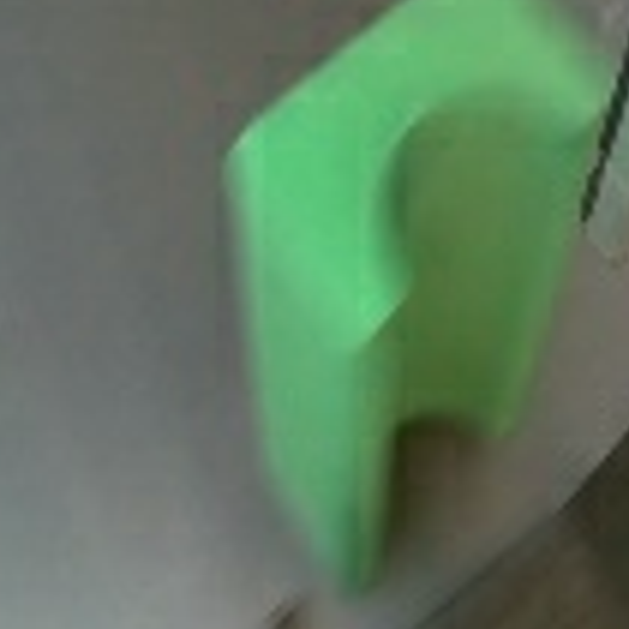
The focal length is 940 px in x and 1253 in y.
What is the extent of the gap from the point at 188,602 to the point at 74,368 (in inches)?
2.25

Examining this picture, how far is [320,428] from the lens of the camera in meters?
0.182

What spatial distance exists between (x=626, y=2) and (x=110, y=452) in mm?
193

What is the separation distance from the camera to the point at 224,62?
29.2 cm

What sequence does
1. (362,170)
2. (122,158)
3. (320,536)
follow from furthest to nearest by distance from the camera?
(122,158), (320,536), (362,170)

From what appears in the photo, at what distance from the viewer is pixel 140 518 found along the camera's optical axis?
23.9 centimetres

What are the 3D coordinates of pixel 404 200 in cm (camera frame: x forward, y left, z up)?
(17.2, -1.7, 1.6)

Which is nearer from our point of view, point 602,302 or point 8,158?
point 602,302

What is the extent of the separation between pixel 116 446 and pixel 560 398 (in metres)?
0.115

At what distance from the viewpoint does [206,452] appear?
0.805 feet

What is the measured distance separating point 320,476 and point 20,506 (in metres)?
0.086

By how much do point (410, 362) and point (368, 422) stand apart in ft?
0.205

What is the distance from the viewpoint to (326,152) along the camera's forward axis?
156mm

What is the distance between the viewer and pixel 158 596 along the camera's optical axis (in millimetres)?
232

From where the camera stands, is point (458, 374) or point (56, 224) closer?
point (458, 374)

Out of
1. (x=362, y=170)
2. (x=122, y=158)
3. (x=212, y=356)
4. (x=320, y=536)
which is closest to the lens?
(x=362, y=170)

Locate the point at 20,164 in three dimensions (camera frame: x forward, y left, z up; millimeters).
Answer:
(278, 87, 34)

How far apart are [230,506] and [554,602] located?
79 mm

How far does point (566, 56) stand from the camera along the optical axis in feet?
0.534

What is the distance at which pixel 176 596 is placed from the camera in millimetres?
232

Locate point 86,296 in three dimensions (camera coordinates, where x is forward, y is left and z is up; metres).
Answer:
(0.262, 0.063, 0.004)

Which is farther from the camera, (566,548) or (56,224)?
(56,224)

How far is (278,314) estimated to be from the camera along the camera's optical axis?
0.567 feet
